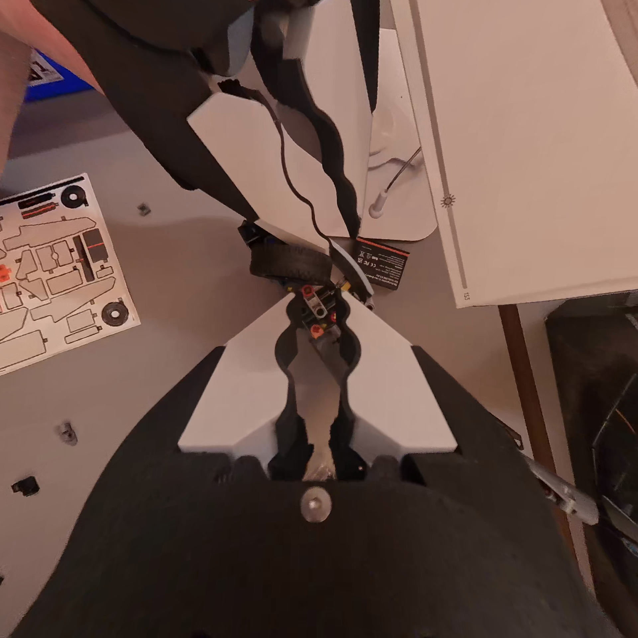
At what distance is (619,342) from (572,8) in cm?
24.6

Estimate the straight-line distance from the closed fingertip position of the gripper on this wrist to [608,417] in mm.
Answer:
287

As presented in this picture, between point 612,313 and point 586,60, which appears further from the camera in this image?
point 612,313

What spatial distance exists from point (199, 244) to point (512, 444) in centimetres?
28.4

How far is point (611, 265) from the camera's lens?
4.88 inches

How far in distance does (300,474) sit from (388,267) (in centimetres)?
22.2

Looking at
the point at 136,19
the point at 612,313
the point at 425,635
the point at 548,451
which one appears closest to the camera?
the point at 425,635

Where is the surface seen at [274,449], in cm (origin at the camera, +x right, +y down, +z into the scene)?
(-1.2, 3.6, 7.3)

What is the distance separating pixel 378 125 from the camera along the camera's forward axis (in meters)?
0.275

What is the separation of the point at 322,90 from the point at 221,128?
1.63 inches

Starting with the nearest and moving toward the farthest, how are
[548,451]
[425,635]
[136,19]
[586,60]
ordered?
[425,635] → [136,19] → [586,60] → [548,451]

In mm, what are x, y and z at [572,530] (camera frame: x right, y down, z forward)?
(261, 218, 276)

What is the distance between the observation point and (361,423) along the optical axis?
69mm

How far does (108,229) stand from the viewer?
0.263 meters

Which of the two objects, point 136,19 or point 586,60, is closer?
point 136,19

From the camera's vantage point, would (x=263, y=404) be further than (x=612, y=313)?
No

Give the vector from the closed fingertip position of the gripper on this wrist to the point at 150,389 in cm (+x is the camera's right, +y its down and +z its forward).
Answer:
(-16.3, 8.3, 10.6)

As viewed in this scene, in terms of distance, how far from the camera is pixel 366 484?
2.06 inches

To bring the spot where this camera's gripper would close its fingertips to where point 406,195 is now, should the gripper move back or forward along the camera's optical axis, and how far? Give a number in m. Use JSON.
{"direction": "forward", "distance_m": 0.128}

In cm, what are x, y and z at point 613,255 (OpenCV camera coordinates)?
(13.4, -2.9, 12.2)

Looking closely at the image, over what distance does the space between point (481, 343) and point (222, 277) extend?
27.6 centimetres

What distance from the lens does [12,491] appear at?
0.805 ft

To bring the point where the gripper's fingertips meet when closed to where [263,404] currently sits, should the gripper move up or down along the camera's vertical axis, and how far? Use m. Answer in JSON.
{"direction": "down", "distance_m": 0.038}

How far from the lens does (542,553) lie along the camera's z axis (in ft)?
0.154

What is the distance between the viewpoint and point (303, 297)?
166 mm

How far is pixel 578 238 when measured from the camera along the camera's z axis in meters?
0.122

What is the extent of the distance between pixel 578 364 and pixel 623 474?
95mm
